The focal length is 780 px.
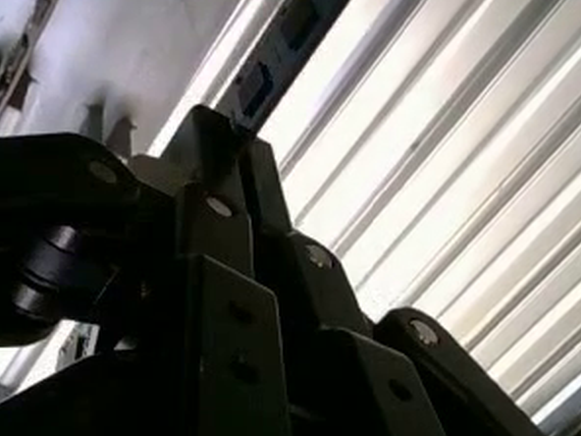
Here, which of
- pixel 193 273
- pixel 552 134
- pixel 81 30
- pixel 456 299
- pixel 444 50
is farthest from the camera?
pixel 456 299

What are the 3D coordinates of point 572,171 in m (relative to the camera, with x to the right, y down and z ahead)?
(0.101, -0.017, 0.297)

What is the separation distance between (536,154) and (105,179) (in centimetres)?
21.4

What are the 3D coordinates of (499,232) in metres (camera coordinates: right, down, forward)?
(0.078, 0.005, 0.307)

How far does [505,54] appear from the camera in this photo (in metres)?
0.265

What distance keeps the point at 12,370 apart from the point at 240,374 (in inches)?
9.79

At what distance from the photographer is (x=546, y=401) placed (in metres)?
0.367

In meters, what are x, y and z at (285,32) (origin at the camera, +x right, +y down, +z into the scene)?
(-0.001, -0.035, 0.146)

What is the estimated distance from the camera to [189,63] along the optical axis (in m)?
0.240

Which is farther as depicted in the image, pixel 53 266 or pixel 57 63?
pixel 57 63

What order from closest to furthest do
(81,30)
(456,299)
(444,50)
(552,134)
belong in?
(81,30)
(444,50)
(552,134)
(456,299)

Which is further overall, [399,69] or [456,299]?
[456,299]

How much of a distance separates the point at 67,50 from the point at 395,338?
15.3cm

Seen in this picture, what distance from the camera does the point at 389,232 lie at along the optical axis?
297mm

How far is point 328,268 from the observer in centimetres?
12.5

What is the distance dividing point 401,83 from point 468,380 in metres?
0.164

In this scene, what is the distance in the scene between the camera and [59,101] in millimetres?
236

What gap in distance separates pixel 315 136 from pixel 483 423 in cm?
17.2

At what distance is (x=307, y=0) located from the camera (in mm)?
143

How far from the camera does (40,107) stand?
23.6 cm

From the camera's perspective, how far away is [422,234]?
0.987ft

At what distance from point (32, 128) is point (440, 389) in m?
0.172

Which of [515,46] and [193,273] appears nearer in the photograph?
[193,273]
